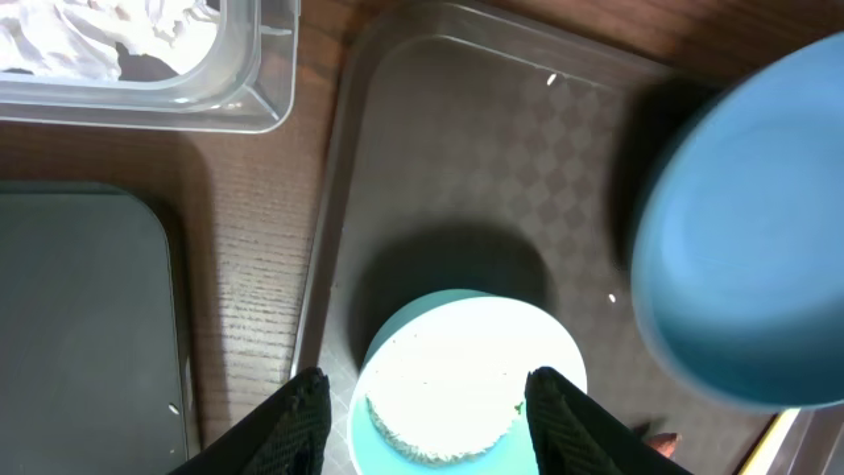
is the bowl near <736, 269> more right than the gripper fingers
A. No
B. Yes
B
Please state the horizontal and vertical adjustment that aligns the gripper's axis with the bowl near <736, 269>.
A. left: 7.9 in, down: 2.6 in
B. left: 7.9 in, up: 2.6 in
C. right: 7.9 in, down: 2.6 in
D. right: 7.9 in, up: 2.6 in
C
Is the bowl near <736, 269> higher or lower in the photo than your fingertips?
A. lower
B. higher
B
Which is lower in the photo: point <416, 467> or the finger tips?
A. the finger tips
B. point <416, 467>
B
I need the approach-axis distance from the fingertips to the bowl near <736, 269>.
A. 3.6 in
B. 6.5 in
B
